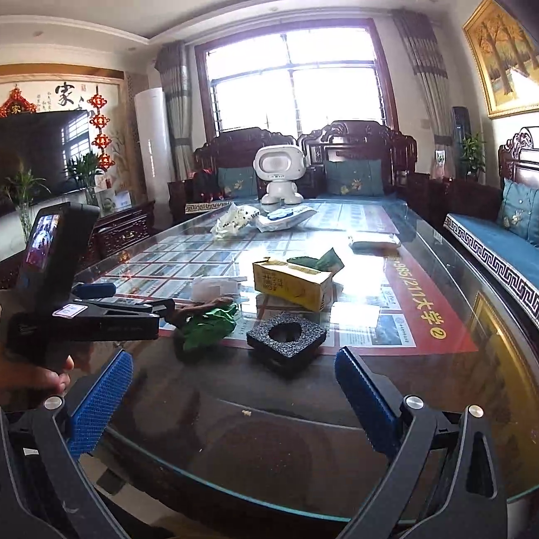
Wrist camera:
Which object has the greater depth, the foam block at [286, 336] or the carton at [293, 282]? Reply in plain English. Out of the foam block at [286, 336] and the carton at [293, 282], the one further from the camera is the carton.
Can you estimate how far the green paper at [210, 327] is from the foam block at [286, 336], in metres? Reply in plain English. The Euclidean distance from the foam block at [286, 336] to the green paper at [210, 327] measures 0.087 m.
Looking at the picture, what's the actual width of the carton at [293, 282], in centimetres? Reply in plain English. A gripper closing on the carton at [293, 282] needs an opening of about 5.0 cm.
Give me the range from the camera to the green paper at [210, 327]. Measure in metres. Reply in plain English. From the viewpoint of this photo, the green paper at [210, 327] is 0.285 m away.
